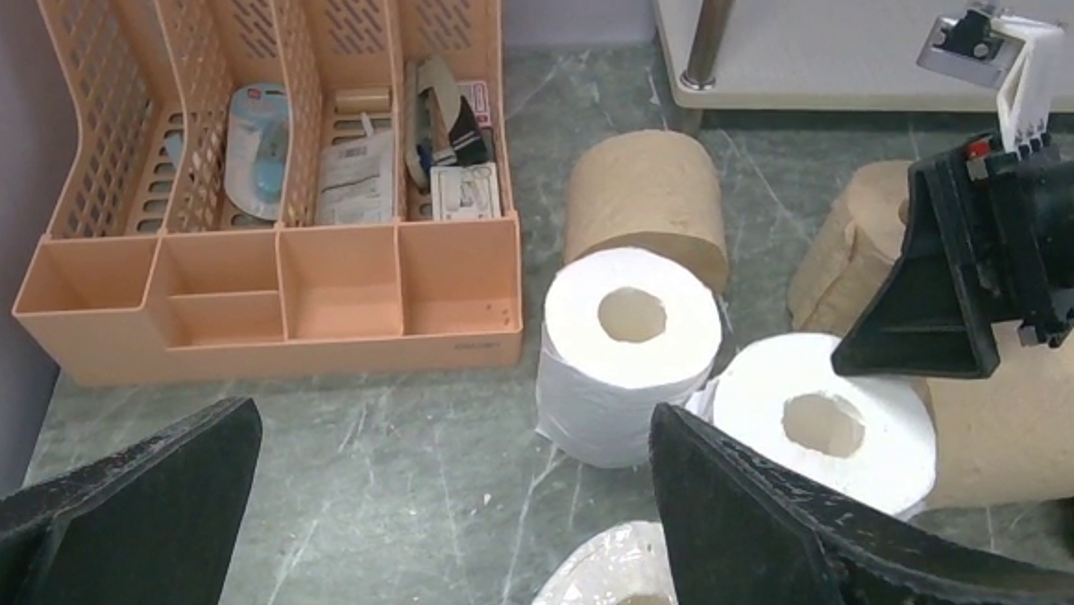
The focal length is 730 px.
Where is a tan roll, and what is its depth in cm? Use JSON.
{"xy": [644, 191], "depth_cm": 49.0}
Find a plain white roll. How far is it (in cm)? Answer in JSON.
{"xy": [858, 435], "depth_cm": 37.1}
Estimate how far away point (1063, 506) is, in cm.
46.1
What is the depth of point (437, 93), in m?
0.636
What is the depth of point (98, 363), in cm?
50.2
